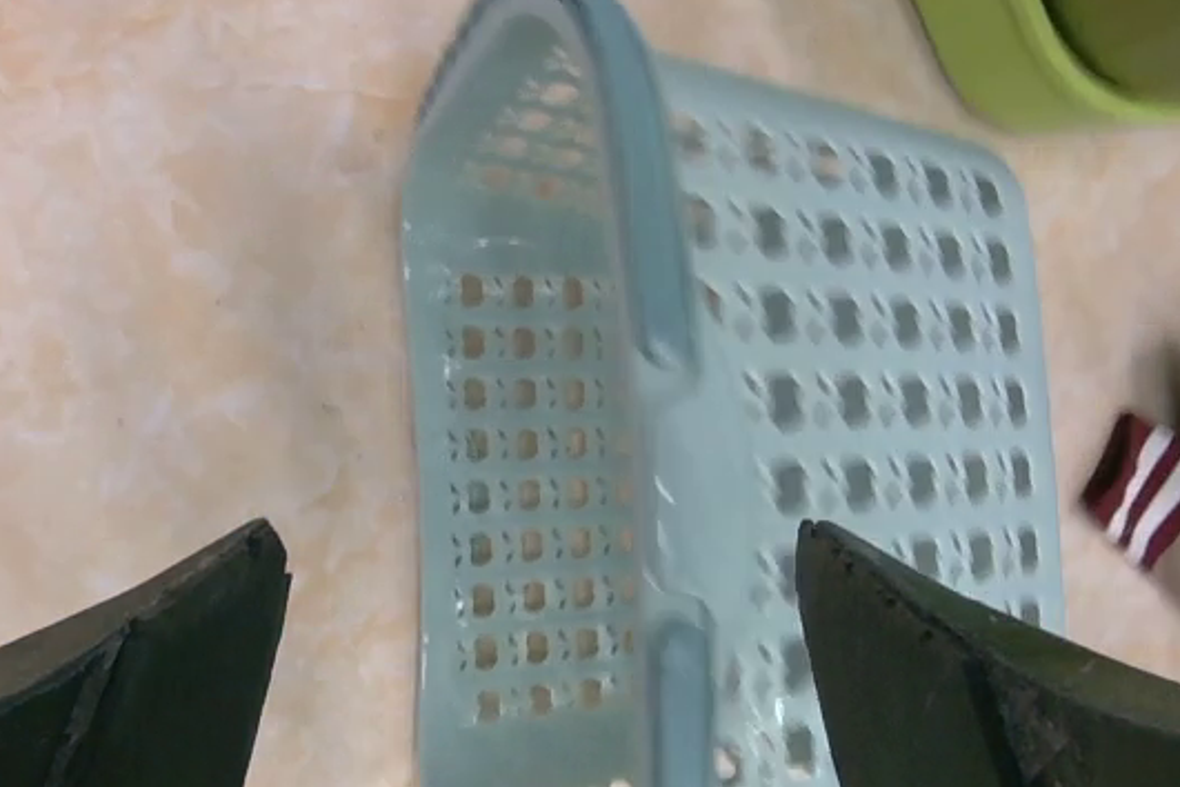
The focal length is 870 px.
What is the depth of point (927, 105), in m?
0.450
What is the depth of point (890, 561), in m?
0.120
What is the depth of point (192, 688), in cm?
11.0
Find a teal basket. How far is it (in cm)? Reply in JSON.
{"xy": [721, 307], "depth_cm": 21.0}
